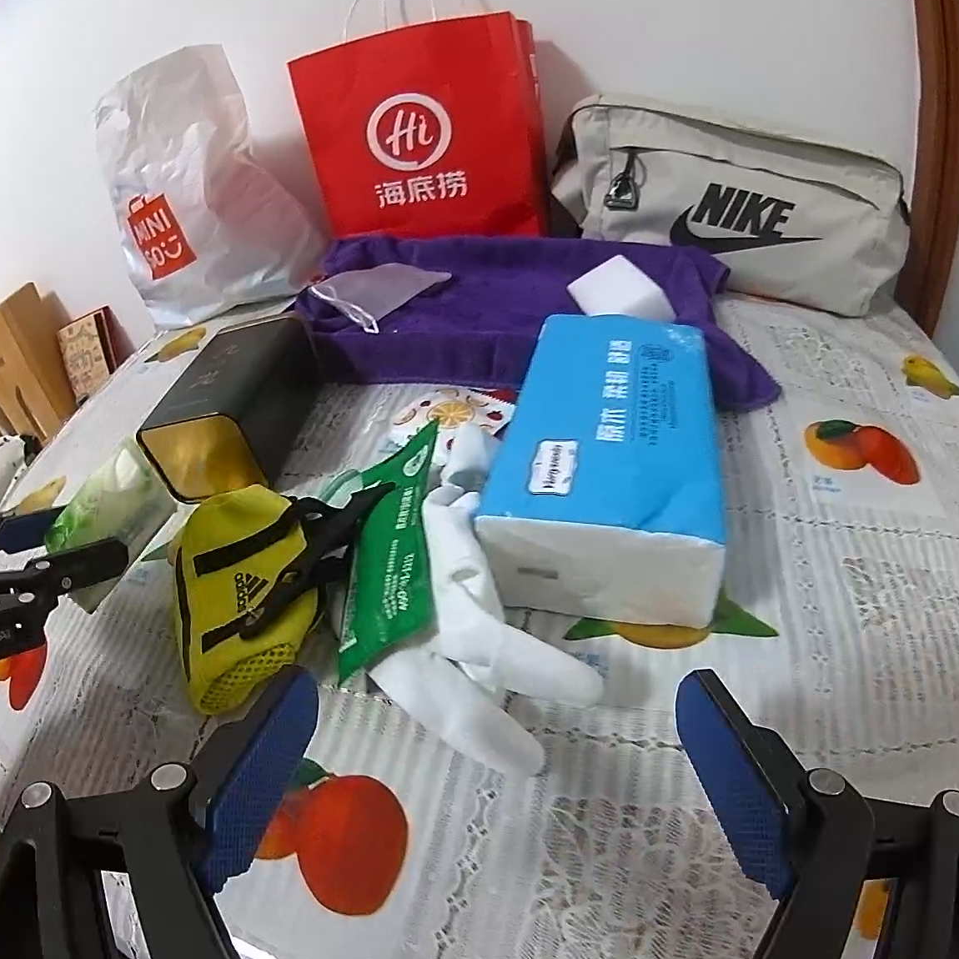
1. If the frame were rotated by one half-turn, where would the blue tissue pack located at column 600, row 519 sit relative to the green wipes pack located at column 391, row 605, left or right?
left
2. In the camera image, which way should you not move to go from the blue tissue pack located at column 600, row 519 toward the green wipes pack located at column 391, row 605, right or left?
right
